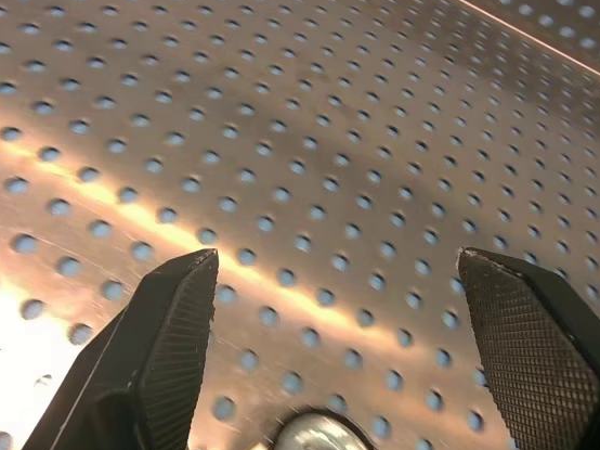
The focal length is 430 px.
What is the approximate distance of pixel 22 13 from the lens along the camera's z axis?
178 mm

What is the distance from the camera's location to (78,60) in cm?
17.6

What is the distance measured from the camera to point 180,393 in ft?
0.24

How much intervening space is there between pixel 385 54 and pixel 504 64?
9.2cm

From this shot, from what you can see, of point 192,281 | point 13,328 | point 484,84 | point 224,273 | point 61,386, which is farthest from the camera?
point 484,84

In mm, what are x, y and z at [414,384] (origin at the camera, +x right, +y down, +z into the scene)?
(40, 56, 153)

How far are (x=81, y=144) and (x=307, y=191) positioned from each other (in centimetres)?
9.0

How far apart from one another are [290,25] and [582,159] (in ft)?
0.62

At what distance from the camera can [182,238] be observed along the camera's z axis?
15.3 cm

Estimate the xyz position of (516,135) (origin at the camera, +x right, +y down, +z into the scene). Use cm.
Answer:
(12.6, -5.2, 25.0)

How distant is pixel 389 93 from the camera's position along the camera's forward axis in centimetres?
23.1

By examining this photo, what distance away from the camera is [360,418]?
0.463ft

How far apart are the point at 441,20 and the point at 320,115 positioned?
0.14 metres

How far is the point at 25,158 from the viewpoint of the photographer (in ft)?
0.48

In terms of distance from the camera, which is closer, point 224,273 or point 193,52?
point 224,273

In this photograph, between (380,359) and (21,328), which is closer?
(21,328)

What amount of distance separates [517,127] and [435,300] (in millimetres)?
138

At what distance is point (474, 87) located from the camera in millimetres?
258

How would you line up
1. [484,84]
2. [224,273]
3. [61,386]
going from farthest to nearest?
[484,84] → [224,273] → [61,386]

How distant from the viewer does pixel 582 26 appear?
0.972 feet

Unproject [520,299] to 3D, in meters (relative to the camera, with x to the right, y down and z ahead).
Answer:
(0.040, 0.014, 0.080)

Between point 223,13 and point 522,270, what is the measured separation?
200 millimetres

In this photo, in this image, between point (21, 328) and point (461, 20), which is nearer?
point (21, 328)
